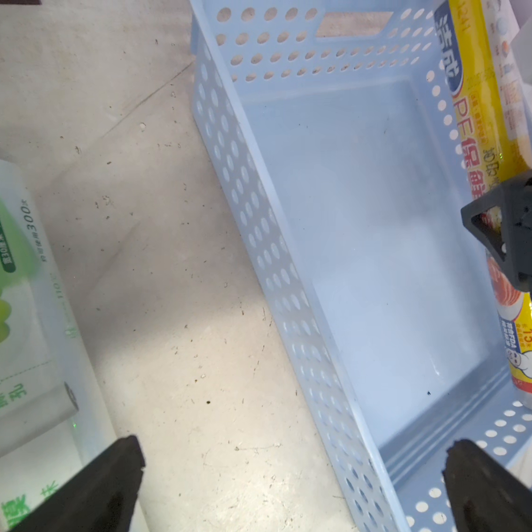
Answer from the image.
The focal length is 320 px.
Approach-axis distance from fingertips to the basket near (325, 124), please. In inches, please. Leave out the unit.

9.4

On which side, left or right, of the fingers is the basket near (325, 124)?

right

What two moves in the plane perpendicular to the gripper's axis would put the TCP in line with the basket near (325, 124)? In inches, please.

right: 0.9 and up: 3.0

